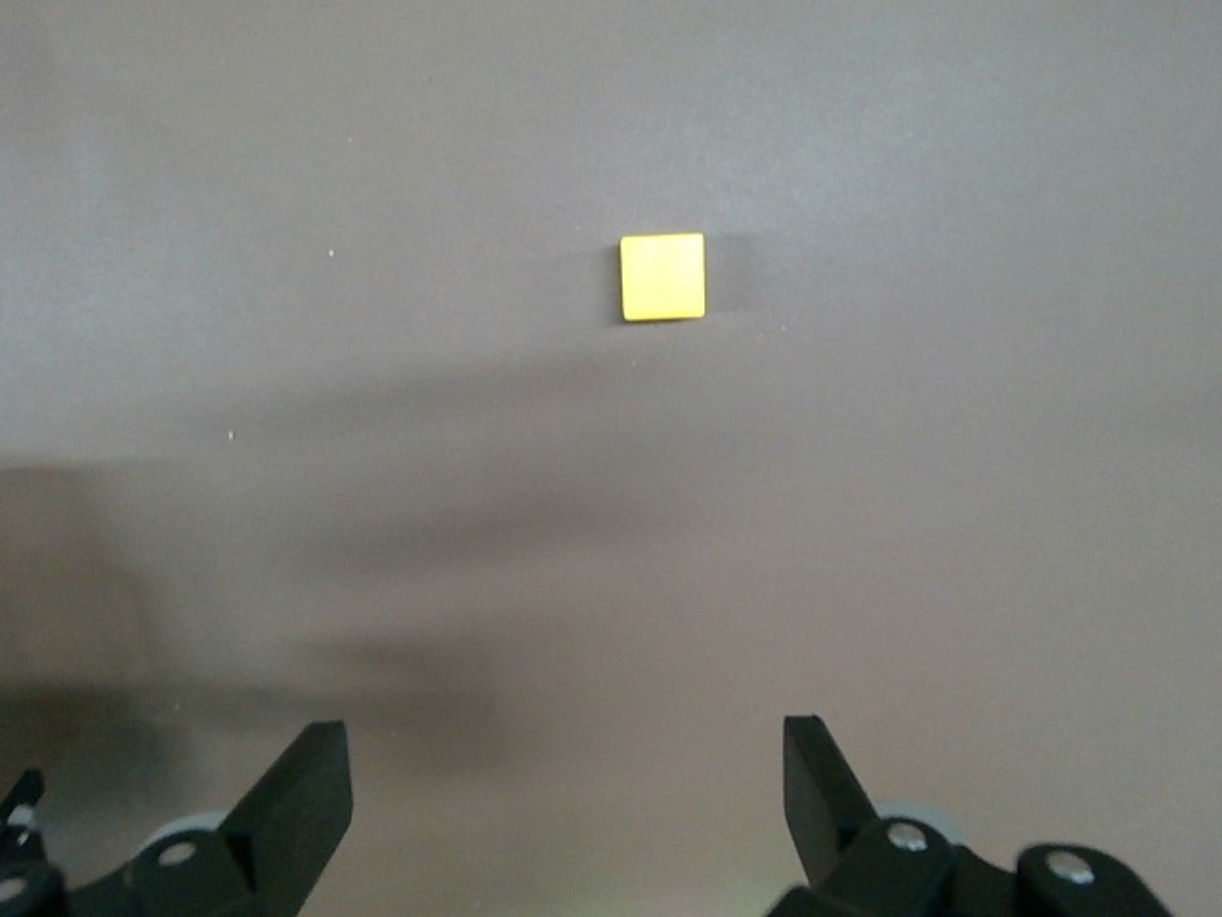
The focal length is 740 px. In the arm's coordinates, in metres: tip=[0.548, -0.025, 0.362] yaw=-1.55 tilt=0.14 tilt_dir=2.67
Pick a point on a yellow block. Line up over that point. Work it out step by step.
Yellow block: at (663, 266)
Going straight down, the gripper lands at: (629, 421)
Error right in the picture ≈ 0.023 m
Error up in the picture ≈ 0.105 m
Picture right, in the arm's axes = (cos(yaw), sin(yaw)) = (cos(-1.55), sin(-1.55)) = (0.021, -1.000)
Picture up, in the arm's axes = (-sin(yaw), cos(yaw)) = (1.000, 0.021)
Move = error right · picture right + error up · picture up = 0.023 · (0.021, -1.000) + 0.105 · (1.000, 0.021) = (0.105, -0.021) m
Target = tip + move = (0.548, -0.025) + (0.105, -0.021) = (0.653, -0.046) m
Length of the move = √(0.105² + (-0.021)²) = 0.107 m
Lined up before moving (within 0.02 m)? 0.107 ≥ 0.02, so no
